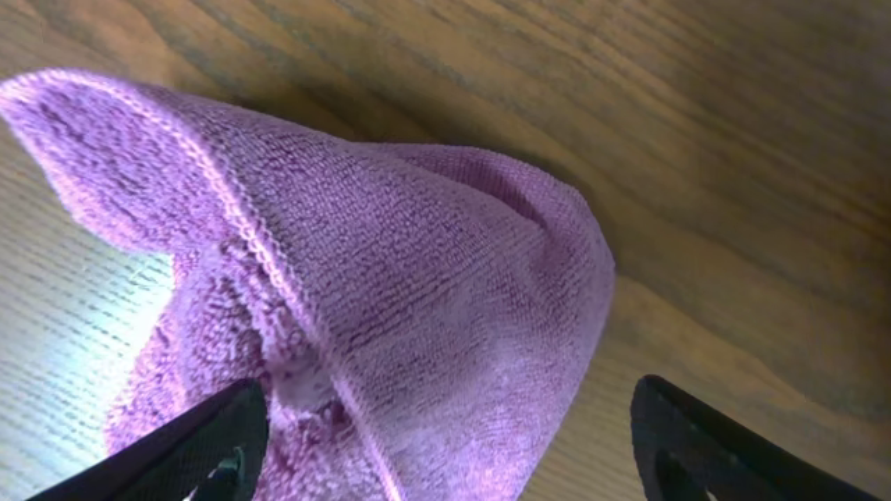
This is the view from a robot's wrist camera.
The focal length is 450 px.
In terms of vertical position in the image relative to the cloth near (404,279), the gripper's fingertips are further down.
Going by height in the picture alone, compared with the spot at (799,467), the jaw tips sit higher.
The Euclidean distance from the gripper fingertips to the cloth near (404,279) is 0.030 meters.
